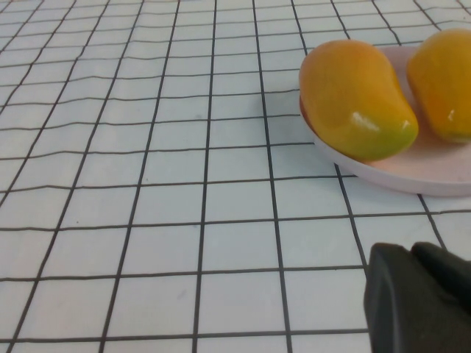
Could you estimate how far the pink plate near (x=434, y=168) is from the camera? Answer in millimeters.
316
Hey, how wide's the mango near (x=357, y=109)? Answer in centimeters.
6.6
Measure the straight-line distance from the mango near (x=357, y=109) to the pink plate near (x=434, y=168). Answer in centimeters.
7.7
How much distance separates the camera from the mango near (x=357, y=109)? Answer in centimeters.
28.8
